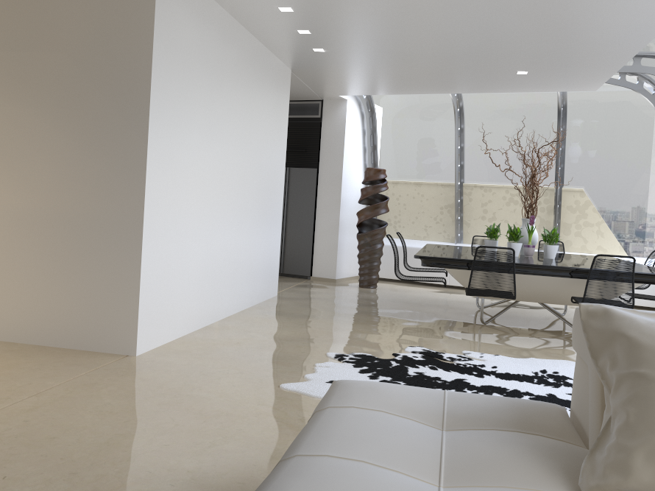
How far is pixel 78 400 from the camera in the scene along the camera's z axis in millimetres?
3631

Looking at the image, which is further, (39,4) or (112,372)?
(39,4)

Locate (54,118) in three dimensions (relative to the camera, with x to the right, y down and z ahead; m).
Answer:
(-2.00, -0.93, 4.78)

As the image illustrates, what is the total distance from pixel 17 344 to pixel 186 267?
1398 millimetres

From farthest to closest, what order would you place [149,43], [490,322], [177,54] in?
[490,322]
[177,54]
[149,43]

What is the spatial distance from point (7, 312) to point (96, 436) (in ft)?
7.39

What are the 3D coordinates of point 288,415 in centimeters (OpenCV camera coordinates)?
(-22, 93, 361)

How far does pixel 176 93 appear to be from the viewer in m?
5.05

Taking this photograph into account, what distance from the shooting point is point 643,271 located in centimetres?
612

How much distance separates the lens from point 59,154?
188 inches

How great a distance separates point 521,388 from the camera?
4.48 m

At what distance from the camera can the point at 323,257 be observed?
10475 mm

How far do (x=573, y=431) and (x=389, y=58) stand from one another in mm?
5861

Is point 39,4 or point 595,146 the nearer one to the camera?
point 39,4

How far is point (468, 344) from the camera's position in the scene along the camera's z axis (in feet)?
19.5

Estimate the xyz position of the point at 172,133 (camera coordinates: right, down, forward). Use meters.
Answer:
(-1.20, -0.87, 5.03)

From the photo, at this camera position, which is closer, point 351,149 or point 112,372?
point 112,372

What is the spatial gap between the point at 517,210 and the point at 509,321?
11.1 feet

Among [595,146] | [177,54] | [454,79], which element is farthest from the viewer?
[595,146]

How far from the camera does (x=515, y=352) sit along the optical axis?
5760 millimetres

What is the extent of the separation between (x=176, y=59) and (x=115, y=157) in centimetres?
93

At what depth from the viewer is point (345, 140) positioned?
1031 cm

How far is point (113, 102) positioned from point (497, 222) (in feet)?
24.2
